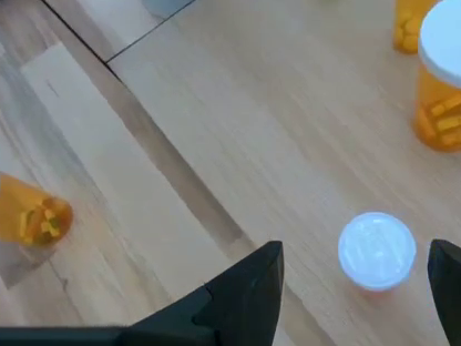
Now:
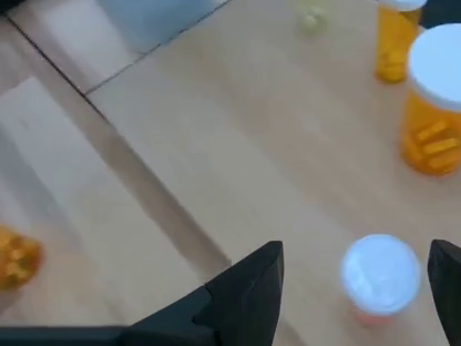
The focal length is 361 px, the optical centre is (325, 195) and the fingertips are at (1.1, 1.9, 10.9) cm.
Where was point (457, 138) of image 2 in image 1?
out of view
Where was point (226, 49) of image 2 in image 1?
[243, 15]
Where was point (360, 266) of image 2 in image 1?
[358, 243]
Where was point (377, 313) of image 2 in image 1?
[375, 288]
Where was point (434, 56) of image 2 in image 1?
[448, 29]
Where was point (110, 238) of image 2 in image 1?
[131, 201]
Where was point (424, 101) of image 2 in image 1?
[436, 77]
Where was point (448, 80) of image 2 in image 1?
out of view
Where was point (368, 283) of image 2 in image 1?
[365, 259]
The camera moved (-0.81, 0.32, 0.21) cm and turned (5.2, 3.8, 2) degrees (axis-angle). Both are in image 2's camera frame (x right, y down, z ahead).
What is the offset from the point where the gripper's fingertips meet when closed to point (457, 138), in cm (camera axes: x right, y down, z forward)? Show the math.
Match in image 1: out of view, so can't triangulate
Depth by eye ≈ 16.7 cm
Right of the camera = (x - centre x) × depth / focal length = (457 - 325) × 16.7 / 361 = 6.1 cm
Down from the camera = (y - centre y) × depth / focal length = (138 - 195) × 16.7 / 361 = -2.6 cm
Offset = (right, down, depth) - fingertips = (6.1, -2.6, 16.7) - (1.1, 1.9, 10.9) = (5.0, -4.5, 5.8) cm
Between the fingers? no
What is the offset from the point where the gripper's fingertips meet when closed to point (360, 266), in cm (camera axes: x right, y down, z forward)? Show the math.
Match in image 1: (358, 243)
Lens distortion: small
With the camera's turn undone = (358, 243) rotated by (-5.2, -3.8, -2) degrees = (337, 276)
Parallax in x = 337 - 360 = -23 px
Pixels from centre = 337 - 325 = 12 px
Depth = (focal length × move right - pixels from centre × move ahead) / parallax = (361 × (-0.81) - 12 × 0.21) / (-23) = (-292.41 - 2.52) / (-23) = -294.93 / (-23) = 12.8 cm
Right of the camera = (x - centre x) × depth / focal length = (360 - 325) × 12.8 / 361 = 1.2 cm
Down from the camera = (y - centre y) × depth / focal length = (266 - 195) × 12.8 / 361 = 2.5 cm
Offset = (right, down, depth) - fingertips = (1.2, 2.5, 12.8) - (1.1, 1.9, 10.9) = (0.1, 0.6, 1.9) cm
Between the fingers? no
